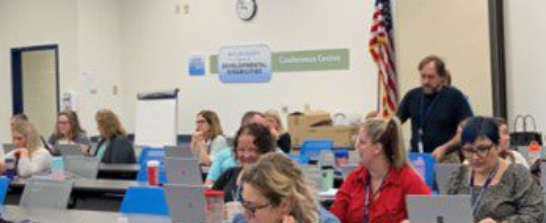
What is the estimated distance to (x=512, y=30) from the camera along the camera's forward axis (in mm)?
13208

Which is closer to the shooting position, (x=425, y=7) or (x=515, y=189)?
(x=515, y=189)

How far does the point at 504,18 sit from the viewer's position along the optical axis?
13.2m

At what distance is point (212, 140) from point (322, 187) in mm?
3327

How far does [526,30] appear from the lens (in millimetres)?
13139

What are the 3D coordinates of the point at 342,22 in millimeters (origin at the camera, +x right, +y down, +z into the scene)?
(807, -1029, 14641)

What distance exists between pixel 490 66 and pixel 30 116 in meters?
6.86

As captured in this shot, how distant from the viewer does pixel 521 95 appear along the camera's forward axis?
43.1 ft

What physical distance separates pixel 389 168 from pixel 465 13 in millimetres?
7759

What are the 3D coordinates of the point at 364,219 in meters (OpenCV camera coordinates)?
(0.42, 0.50, 5.79)

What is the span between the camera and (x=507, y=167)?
233 inches

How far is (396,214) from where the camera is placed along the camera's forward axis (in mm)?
5693

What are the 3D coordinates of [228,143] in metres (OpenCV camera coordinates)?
(-0.40, 0.29, 11.25)

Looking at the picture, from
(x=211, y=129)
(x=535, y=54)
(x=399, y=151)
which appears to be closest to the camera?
(x=399, y=151)

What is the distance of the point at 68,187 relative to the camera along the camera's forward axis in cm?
758

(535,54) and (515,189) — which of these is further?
(535,54)

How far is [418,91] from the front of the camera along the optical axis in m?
8.76

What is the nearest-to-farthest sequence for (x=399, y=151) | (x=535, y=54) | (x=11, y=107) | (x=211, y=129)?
(x=399, y=151) → (x=211, y=129) → (x=535, y=54) → (x=11, y=107)

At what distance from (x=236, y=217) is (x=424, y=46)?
30.1 ft

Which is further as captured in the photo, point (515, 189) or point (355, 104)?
point (355, 104)

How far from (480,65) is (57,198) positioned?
6588 mm

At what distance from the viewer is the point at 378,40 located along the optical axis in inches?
535

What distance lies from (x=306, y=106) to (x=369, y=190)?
334 inches
